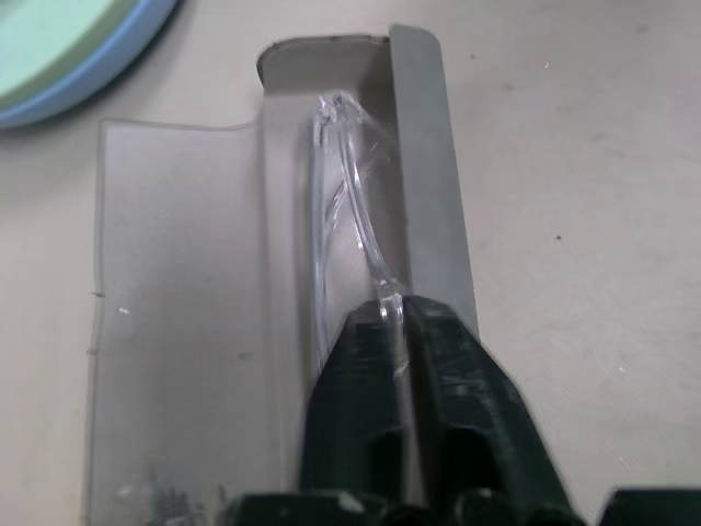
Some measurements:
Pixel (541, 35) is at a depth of 6 in.
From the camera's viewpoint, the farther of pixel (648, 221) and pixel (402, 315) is pixel (648, 221).
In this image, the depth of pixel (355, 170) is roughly 5 in.
